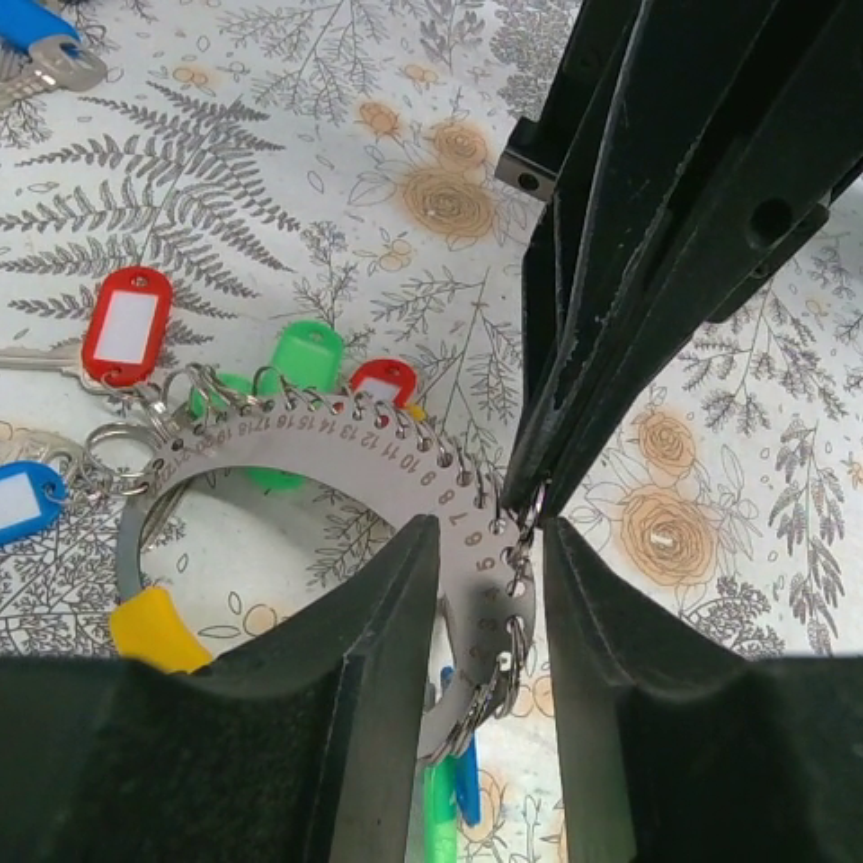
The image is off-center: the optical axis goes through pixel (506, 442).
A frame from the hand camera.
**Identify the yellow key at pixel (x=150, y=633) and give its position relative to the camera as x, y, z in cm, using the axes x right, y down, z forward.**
-9.1, 4.9, 17.8

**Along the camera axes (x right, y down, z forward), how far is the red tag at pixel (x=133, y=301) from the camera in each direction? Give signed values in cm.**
-12.4, -4.7, 23.2

